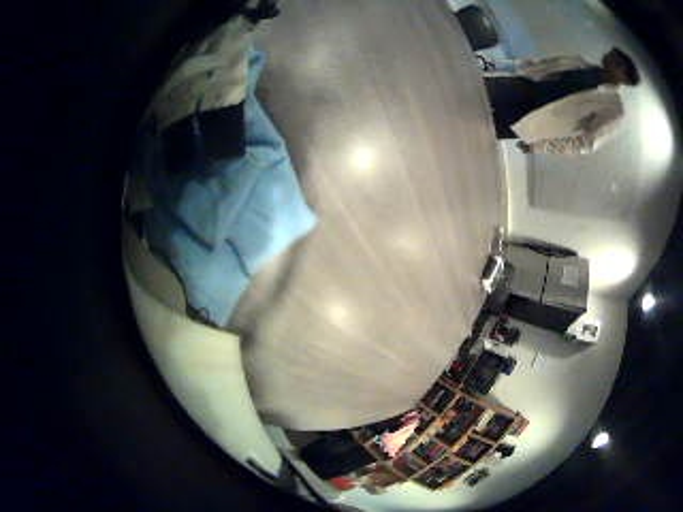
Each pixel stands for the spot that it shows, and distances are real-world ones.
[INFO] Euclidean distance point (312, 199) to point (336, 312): 158 mm
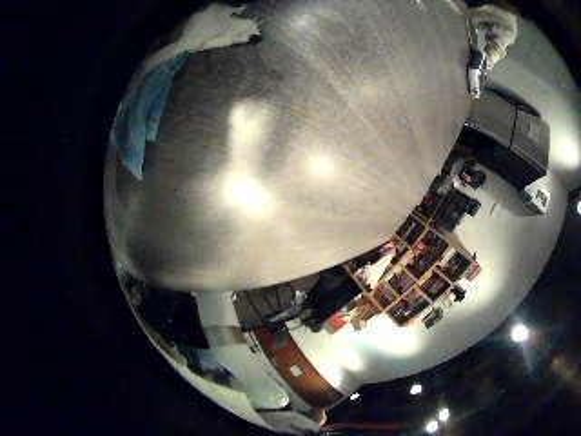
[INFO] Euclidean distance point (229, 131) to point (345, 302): 2624 mm
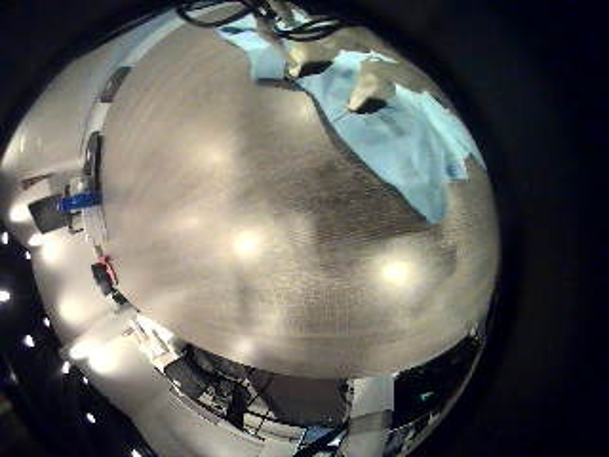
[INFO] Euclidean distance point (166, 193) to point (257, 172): 149 mm
